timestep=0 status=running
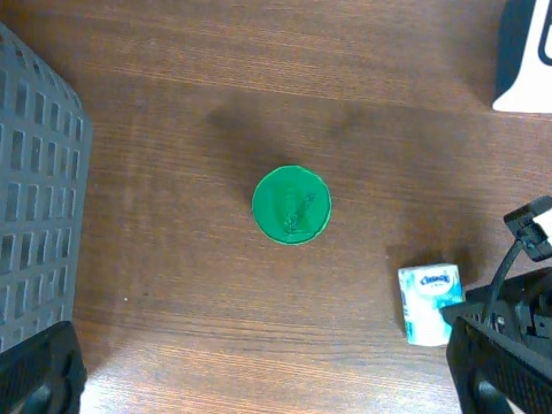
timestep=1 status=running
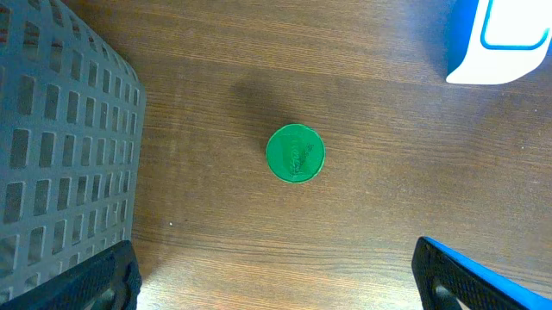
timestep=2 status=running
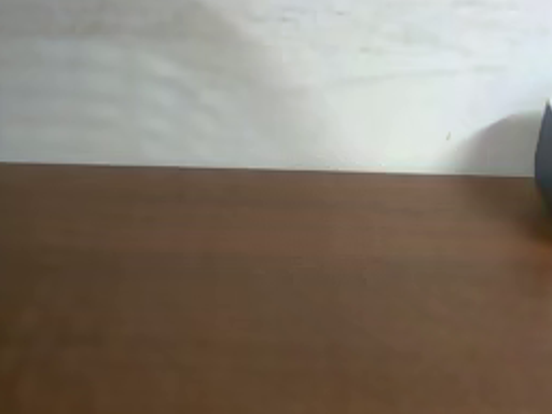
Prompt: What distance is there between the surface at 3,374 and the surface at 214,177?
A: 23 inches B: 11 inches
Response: B

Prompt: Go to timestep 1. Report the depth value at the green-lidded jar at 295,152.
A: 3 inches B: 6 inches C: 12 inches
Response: C

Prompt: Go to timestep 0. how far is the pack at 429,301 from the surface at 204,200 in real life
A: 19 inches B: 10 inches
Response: B

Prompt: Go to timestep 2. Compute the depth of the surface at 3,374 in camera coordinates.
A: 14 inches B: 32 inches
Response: A

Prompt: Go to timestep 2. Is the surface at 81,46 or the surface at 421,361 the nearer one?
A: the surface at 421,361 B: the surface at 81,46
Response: A

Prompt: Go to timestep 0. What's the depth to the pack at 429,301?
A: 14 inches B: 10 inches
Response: A

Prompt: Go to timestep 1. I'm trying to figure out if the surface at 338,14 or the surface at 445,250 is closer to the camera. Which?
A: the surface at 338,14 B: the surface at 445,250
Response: B

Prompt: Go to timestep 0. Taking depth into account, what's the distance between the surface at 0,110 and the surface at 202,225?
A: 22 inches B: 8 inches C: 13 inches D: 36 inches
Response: B

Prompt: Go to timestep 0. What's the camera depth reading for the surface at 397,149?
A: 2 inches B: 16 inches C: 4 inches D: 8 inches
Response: B

